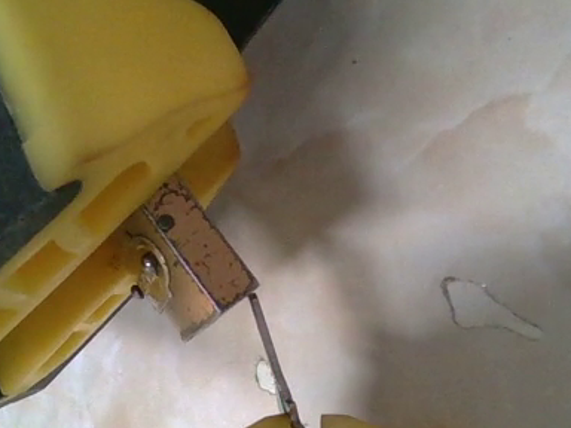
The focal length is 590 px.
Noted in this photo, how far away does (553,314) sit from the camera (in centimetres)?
7.5

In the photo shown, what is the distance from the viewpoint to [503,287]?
81 mm

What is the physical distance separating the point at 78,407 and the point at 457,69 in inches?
6.79

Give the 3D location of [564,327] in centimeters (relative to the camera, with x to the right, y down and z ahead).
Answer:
(3.6, 1.5, 7.4)

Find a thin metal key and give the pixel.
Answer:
[272, 364]

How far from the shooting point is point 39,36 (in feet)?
0.219

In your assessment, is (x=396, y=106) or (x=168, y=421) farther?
(x=168, y=421)

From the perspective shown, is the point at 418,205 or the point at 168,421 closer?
the point at 418,205

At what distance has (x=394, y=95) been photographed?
0.101 m

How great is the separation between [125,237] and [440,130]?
0.177ft

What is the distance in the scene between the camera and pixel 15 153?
64 mm

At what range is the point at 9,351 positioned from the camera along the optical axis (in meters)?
0.091

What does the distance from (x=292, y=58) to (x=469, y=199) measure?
0.183ft

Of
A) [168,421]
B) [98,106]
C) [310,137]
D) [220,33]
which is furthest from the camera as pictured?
[168,421]

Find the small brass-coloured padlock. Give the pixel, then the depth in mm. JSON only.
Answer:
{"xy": [198, 259], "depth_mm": 91}

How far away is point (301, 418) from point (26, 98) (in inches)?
3.01

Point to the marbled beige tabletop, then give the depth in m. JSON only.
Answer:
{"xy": [537, 89], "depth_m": 0.080}

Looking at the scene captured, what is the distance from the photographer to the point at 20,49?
0.065 meters

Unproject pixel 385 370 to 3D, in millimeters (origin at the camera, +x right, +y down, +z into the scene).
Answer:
(17, 26, 96)

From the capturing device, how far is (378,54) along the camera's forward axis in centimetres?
10.5
